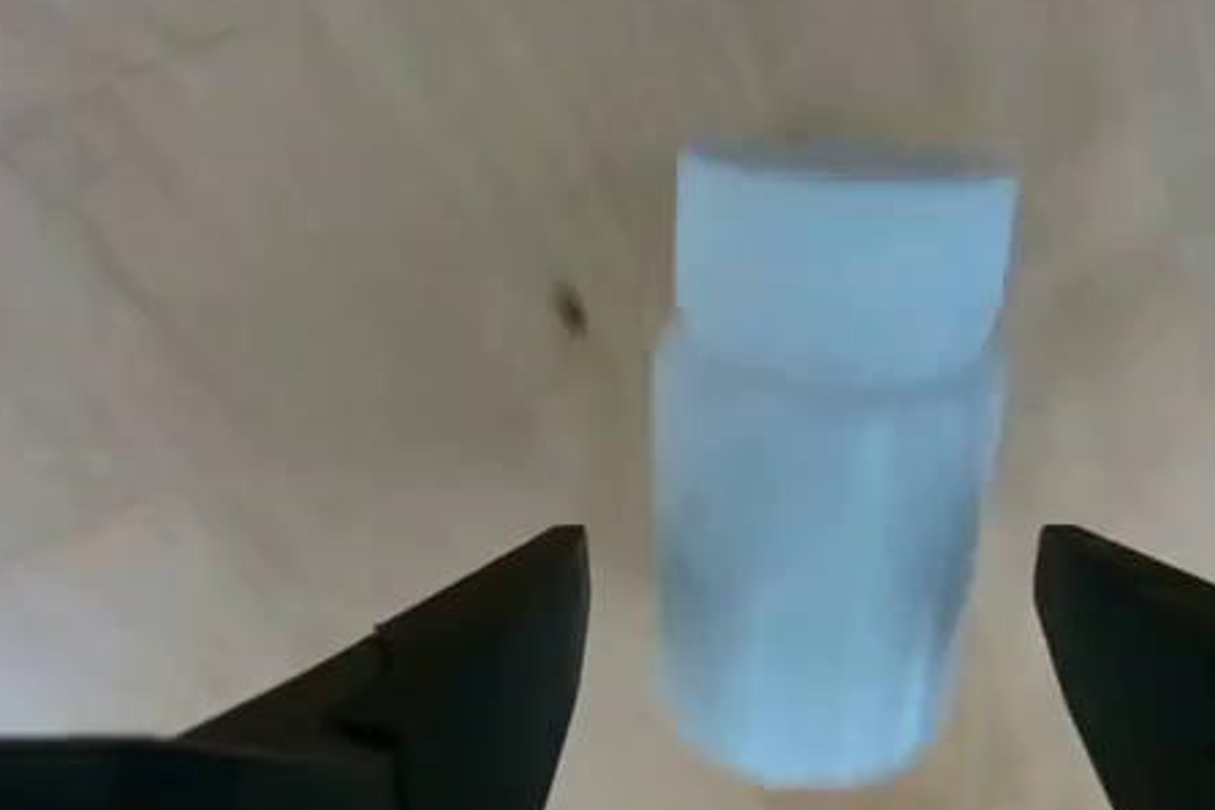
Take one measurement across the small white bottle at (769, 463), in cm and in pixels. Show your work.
True size ~ 4.0 cm
Edge pixels: (653, 456), (984, 477)
Size in pixels = sqrt((984 - 653)**2 + (477 - 456)**2) = 332 px
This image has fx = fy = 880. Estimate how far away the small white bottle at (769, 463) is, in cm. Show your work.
Distance = focal length * true size / size in pixels = 880 * 4.0 / 332 = 10.6 cm
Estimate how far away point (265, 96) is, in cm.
10.0
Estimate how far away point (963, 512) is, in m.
0.10
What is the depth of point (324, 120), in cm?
10.2
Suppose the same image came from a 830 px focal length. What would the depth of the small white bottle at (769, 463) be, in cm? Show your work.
Distance = focal length * true size / size in pixels = 830 * 4.0 / 332 = 10.0 cm
